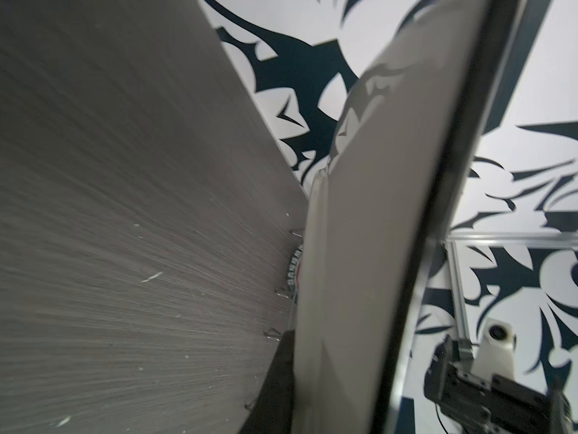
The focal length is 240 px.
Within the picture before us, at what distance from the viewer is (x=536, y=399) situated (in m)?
0.267

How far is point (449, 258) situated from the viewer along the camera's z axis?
803mm

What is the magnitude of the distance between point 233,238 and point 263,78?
29.1cm

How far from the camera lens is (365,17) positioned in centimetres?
34.8

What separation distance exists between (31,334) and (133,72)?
0.761 feet

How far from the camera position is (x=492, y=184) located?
584 mm

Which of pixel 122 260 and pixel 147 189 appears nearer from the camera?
pixel 122 260

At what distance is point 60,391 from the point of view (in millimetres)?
215

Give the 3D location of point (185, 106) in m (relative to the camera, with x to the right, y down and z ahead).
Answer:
(-0.132, -0.135, 0.324)

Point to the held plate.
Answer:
(367, 225)

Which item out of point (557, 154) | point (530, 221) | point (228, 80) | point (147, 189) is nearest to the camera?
point (147, 189)

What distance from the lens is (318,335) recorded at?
0.074 m

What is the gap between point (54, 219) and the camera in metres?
0.209

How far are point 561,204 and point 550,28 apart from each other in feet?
1.700

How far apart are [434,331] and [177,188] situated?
2.747ft

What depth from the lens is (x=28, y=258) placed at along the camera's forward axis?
0.197m

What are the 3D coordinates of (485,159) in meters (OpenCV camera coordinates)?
(0.458, -0.125, 0.520)

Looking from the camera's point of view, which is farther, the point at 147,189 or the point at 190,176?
the point at 190,176
